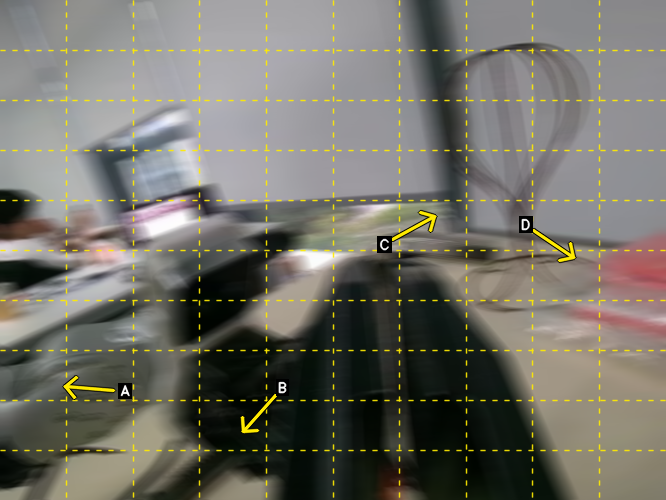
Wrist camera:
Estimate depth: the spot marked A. approximately 21.6 centimeters
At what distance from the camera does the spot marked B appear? approximately 16.7 centimeters
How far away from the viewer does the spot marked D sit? approximately 56.8 centimeters
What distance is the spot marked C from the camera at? approximately 112.9 centimeters
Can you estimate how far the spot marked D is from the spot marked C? approximately 57.2 centimeters
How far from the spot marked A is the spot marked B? approximately 11.4 centimeters
